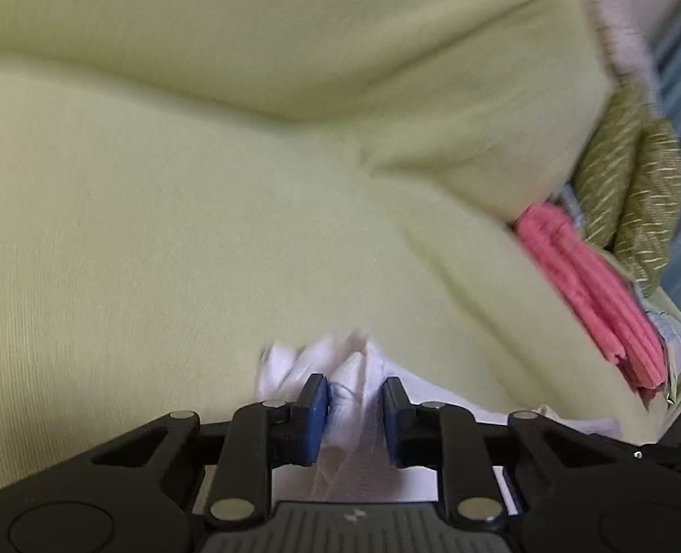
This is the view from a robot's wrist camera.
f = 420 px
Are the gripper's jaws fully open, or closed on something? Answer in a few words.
Closed on something

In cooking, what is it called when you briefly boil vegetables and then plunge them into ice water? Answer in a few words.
Blanching

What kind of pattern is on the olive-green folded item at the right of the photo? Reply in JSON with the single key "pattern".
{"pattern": "light zigzag or slanted line markings"}

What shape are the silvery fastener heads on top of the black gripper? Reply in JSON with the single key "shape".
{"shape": "round"}

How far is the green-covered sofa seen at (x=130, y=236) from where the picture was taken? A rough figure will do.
23 cm

